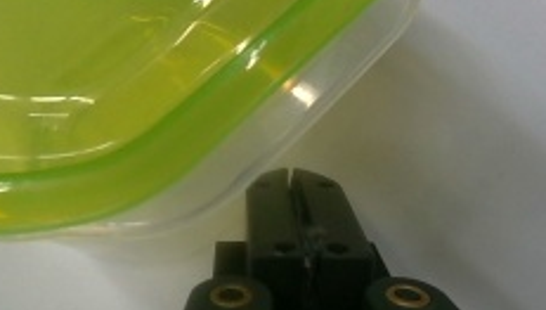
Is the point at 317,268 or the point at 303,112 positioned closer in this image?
the point at 317,268

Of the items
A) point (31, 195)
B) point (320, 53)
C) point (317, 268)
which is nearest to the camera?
point (317, 268)

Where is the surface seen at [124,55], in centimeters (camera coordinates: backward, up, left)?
(-13.7, 2.7, 4.0)

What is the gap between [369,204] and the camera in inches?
4.68

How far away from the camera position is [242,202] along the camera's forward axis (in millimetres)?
106

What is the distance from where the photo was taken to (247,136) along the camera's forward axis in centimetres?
11.7

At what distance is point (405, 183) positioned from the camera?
0.397 feet

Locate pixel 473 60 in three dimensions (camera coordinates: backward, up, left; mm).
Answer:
(-137, 24, -51)

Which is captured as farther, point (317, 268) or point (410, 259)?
point (410, 259)

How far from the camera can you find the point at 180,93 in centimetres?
12.6

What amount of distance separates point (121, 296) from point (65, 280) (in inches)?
0.59

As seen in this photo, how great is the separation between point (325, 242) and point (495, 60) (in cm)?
8.4

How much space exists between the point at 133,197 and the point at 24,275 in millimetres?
37

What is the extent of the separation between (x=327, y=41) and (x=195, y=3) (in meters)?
0.041

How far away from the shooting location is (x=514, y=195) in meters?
0.117

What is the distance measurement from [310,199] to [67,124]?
6.9 cm

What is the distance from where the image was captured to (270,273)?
3.01 inches

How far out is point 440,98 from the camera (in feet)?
0.432

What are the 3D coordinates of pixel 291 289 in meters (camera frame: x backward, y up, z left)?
(-0.077, -0.020, -0.003)

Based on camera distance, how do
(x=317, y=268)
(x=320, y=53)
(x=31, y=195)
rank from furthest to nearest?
(x=320, y=53)
(x=31, y=195)
(x=317, y=268)

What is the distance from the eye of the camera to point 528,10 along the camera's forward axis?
14.3 centimetres

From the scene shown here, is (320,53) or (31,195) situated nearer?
(31,195)

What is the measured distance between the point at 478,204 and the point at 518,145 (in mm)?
19
